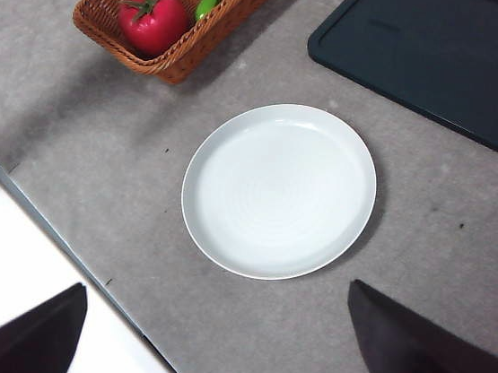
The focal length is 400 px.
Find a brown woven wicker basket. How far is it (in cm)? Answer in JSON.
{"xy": [185, 56], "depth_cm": 46.8}
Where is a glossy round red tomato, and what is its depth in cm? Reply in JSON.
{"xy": [152, 20], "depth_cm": 47.7}
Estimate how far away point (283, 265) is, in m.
0.363
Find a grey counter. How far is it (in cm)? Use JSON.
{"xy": [86, 135], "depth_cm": 51.1}
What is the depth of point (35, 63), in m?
0.604
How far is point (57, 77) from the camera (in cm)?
57.5
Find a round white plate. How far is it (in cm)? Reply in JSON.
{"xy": [280, 192], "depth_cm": 39.7}
